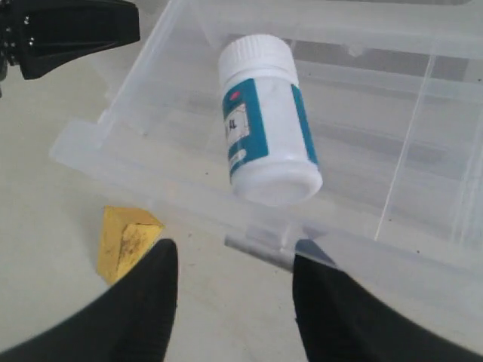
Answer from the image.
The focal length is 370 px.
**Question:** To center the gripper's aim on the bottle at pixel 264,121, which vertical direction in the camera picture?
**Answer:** Up

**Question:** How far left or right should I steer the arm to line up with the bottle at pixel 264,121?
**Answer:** Right: 0.8 cm

